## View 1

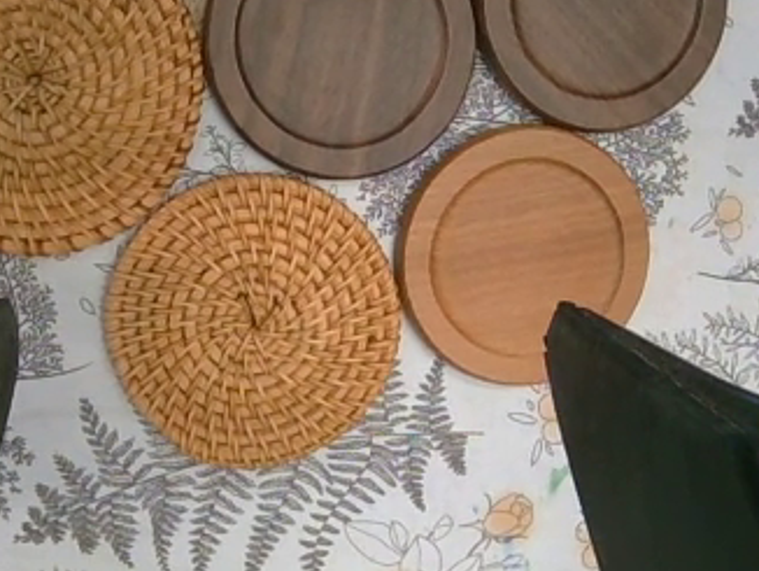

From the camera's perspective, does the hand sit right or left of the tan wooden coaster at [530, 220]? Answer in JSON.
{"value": "left"}
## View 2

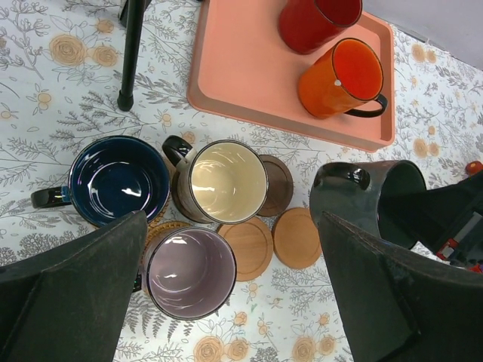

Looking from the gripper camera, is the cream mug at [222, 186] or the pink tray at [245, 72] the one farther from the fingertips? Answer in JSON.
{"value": "pink tray"}
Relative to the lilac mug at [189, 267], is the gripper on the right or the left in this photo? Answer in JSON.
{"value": "right"}
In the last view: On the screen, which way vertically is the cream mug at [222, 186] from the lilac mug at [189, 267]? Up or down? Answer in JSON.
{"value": "up"}
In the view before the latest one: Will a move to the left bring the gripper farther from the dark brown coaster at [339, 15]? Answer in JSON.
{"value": true}
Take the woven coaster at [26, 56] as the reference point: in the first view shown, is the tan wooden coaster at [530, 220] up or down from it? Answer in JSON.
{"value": "down"}
